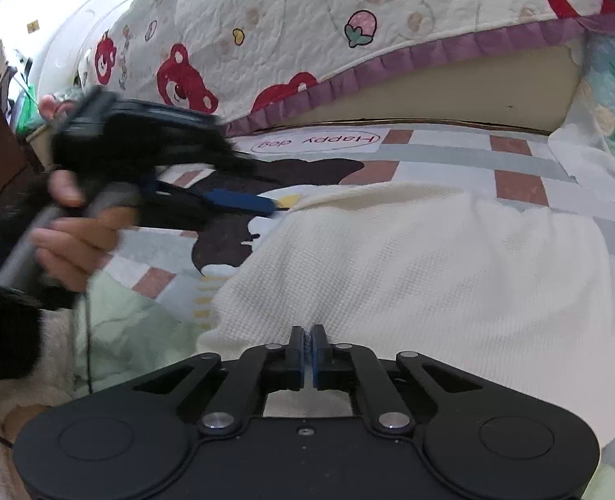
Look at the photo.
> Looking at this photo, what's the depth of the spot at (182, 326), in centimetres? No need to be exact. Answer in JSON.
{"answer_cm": 28}
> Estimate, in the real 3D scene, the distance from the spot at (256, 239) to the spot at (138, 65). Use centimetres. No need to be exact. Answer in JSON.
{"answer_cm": 84}
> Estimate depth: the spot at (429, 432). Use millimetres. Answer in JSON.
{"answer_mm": 49}
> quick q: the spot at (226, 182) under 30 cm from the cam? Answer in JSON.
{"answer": false}
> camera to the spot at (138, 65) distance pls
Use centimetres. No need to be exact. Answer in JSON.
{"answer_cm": 72}
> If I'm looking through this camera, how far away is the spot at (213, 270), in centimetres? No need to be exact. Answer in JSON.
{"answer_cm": 34}
